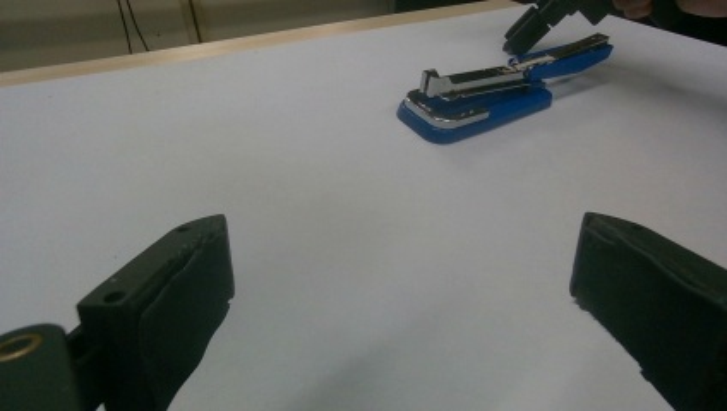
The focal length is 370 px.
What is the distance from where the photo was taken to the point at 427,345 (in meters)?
0.16

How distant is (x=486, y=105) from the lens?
0.932ft

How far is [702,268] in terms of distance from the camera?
0.07m

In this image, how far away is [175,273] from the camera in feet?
0.23

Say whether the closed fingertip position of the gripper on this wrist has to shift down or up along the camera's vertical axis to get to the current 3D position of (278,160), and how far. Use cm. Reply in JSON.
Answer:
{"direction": "up", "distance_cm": 3.7}

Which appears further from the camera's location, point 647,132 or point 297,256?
point 647,132

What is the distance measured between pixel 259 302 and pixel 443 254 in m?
0.09

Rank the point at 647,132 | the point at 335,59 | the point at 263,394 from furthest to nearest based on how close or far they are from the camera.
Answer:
the point at 335,59, the point at 647,132, the point at 263,394

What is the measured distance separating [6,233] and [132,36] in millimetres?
1265

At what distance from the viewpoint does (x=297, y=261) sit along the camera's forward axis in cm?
18.5

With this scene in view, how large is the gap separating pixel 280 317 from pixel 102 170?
15.8 cm

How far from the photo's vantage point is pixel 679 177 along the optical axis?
25.4cm

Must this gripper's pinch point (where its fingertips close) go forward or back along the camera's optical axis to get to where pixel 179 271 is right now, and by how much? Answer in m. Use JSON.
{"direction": "back", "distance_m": 0.044}

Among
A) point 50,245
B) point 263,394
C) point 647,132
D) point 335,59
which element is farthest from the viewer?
point 335,59

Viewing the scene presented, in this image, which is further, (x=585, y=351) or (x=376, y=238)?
(x=376, y=238)

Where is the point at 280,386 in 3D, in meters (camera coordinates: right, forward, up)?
(-0.032, 0.141, -0.069)

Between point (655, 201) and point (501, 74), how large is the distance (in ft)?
0.45

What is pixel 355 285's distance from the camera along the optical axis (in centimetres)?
17.7

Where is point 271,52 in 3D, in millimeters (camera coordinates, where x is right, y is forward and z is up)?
(-92, 372, 154)

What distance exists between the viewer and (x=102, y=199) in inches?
8.22

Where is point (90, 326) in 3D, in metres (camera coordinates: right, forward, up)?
(-0.043, 0.058, -0.019)

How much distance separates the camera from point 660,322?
0.07 meters

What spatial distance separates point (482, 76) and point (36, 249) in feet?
0.97

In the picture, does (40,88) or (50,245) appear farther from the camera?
(40,88)

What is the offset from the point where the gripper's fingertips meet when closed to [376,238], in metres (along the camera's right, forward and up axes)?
(-0.003, 0.085, -0.010)

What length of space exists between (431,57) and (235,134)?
8.89 inches

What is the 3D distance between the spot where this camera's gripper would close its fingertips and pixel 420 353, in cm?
6.9
